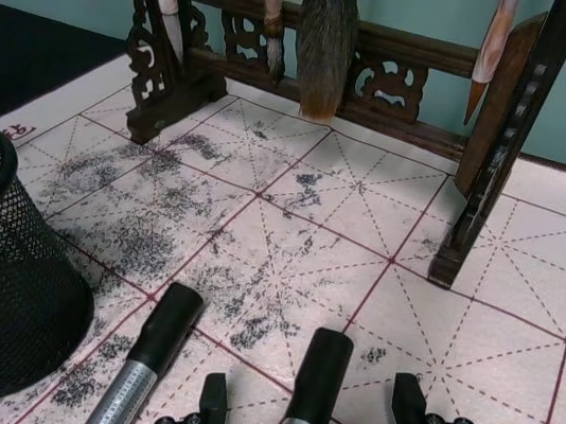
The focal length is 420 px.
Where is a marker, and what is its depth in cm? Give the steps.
Position in the image: (164, 329)
Edge pixels: (105, 394), (136, 414)
Apparent size = sqrt((136 - 105)^2 + (414 - 394)^2) = 37 px
True size: about 1.7 cm
Distance from the camera = focal length * true size / apparent size = 420 * 1.7 / 37 = 19.3 cm
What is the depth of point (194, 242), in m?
0.26
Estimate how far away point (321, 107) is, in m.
0.24
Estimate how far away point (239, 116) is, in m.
0.36
